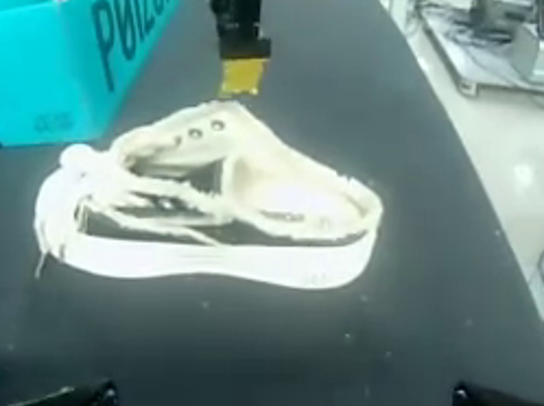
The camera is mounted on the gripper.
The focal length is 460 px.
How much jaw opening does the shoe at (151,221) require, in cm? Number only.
11.8

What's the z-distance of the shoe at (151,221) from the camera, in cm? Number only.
29.2

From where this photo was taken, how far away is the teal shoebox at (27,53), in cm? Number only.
35.9

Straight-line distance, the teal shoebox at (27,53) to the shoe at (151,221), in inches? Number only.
8.7

